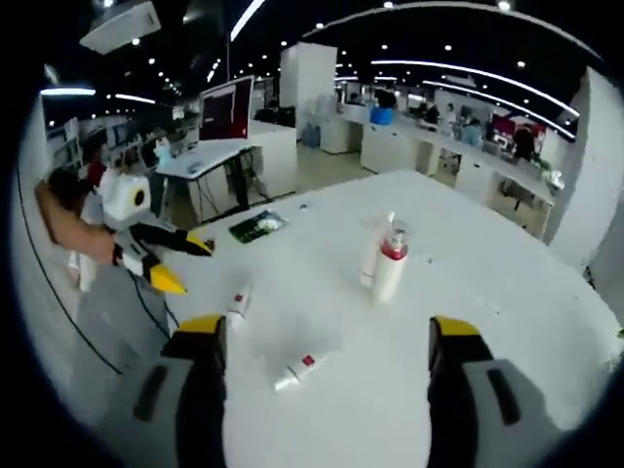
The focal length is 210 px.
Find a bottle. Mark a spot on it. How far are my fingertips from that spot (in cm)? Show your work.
Where the fingertips would meet: pixel (342, 311), depth ≈ 12.8 cm
Bottle: pixel (393, 249), depth ≈ 30.2 cm
Ahead = object depth - fingertip depth = 30.2 - 12.8 = 17.4 cm
Right of the fingertips ≈ 9.2 cm
Down from the fingertips ≈ -2.3 cm
Total distance = sqrt(ahead^2 + right^2 + down^2) = sqrt(17.4^2 + 9.2^2 + (-2.3)^2) = 19.8 cm
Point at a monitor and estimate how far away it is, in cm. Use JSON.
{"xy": [226, 102], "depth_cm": 58.7}
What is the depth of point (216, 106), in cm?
61.3
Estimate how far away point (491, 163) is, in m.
1.701
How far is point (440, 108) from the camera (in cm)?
400.8
